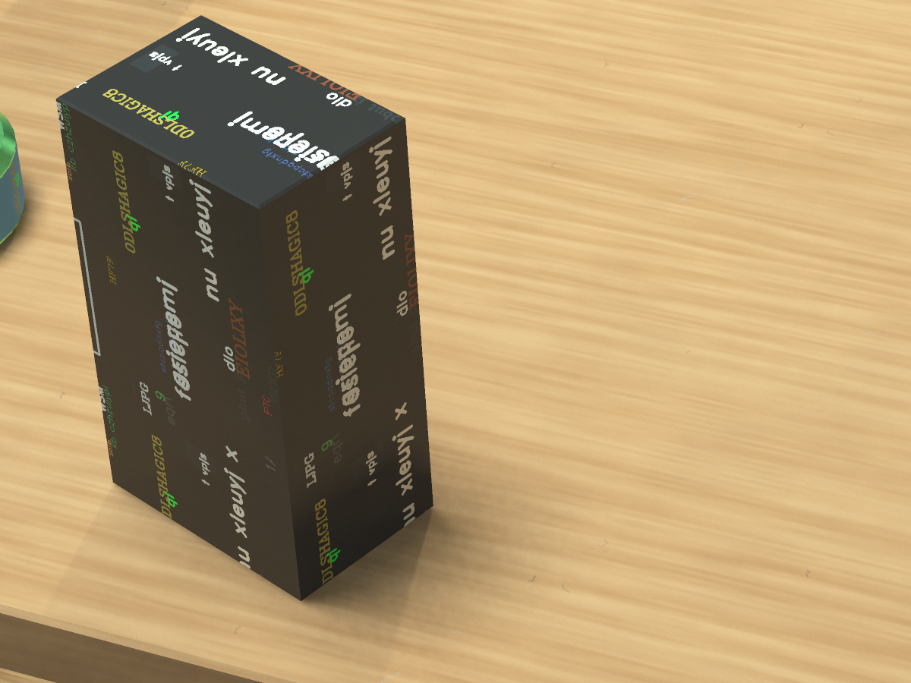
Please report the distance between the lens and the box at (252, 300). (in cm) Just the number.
103.0
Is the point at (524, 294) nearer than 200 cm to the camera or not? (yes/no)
Yes.
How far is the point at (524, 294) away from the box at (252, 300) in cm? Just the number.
21.4
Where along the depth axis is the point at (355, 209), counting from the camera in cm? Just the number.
103.6
